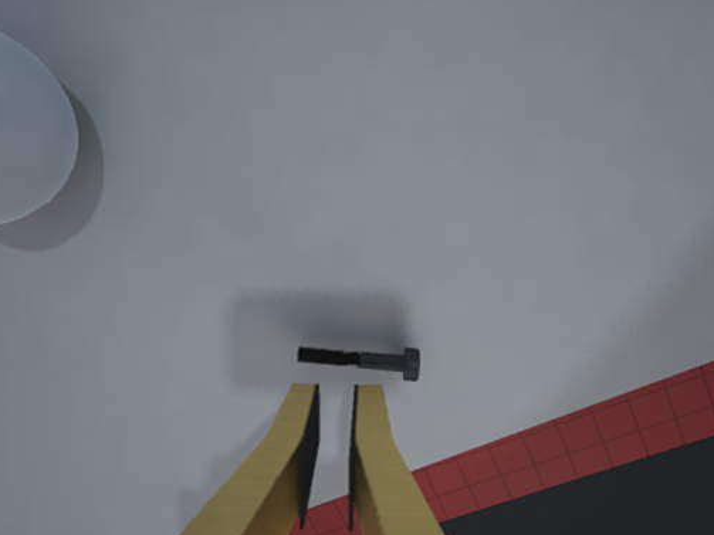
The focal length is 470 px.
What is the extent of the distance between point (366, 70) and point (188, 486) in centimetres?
17.1

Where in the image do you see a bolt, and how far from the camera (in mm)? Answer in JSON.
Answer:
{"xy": [365, 359], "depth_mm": 160}

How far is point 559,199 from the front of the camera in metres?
0.150

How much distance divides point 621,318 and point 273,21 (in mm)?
148

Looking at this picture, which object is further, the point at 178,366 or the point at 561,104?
the point at 178,366

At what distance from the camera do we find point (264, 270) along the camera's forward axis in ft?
0.538

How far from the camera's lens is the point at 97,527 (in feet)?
0.647

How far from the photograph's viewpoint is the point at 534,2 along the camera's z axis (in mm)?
138

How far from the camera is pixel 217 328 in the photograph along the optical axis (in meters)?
0.171

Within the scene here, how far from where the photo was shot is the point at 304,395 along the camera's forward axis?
0.454ft

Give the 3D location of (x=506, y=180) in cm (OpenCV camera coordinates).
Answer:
(4.8, -2.8, 15.0)

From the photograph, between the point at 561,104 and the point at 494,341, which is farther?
the point at 494,341

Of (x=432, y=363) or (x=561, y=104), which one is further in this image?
(x=432, y=363)

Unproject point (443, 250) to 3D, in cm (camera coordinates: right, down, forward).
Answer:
(2.9, -0.6, 15.7)

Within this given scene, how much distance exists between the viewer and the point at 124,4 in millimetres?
146

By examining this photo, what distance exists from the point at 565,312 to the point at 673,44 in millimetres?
86

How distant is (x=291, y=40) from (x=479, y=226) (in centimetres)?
8.3

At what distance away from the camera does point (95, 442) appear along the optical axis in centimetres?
18.7
